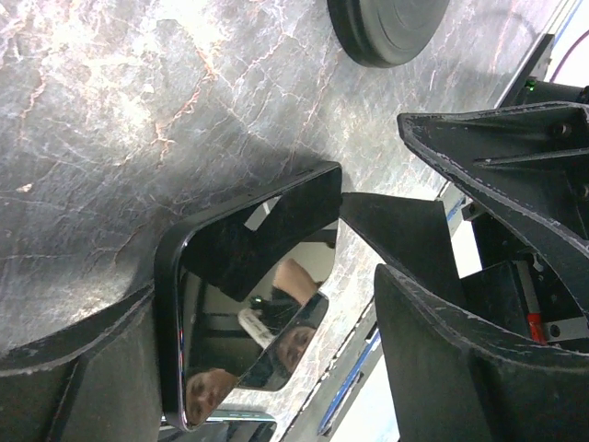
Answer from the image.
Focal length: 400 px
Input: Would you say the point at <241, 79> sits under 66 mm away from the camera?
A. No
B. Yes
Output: A
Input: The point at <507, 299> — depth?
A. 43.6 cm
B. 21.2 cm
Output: B
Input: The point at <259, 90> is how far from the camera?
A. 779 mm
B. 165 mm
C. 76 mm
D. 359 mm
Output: B
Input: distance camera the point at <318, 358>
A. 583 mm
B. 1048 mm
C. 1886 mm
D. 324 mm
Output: D
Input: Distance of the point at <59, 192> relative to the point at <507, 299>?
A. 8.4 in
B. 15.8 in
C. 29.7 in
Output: A
